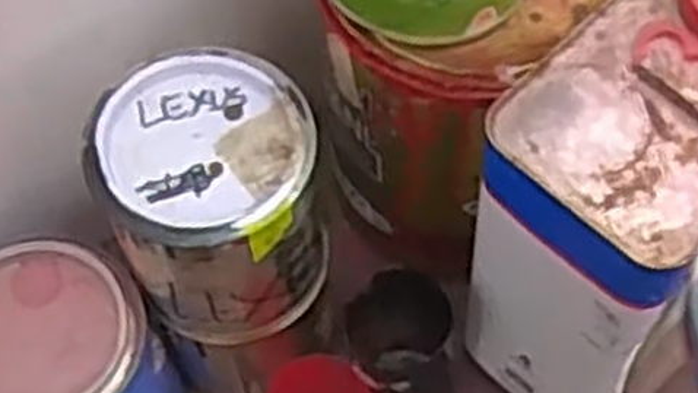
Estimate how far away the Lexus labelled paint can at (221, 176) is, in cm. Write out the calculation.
Edge pixels: (206, 47), (206, 342)
Real size ≈ 14.3 cm
Size in pixels = 342 - 47 = 295 px
Focal length ≈ 1170 px
Distance = focal length * real size / size in pixels = 1170 * 14.3 / 295 = 56.7 cm
